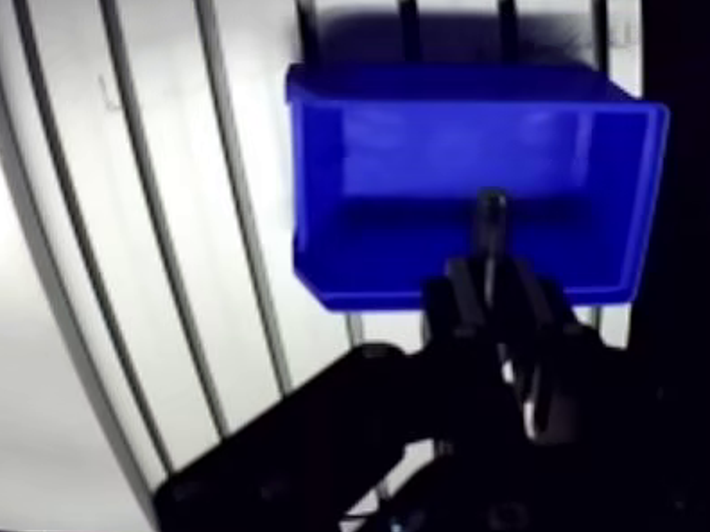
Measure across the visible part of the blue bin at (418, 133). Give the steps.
True size: about 17.3 cm
Edge pixels: (295, 189), (659, 179)
Apparent size = sqrt((659 - 295)^2 + (189 - 179)^2) = 364 px
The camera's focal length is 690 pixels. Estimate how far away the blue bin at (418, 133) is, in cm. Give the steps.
Depth = focal length * true size / apparent size = 690 * 17.3 / 364 = 32.8 cm
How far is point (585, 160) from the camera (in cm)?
36.5
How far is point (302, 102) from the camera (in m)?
0.29
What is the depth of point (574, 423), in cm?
11.3
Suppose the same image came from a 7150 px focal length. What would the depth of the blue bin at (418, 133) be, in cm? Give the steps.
Depth = focal length * true size / apparent size = 7150 * 17.3 / 364 = 339.8 cm
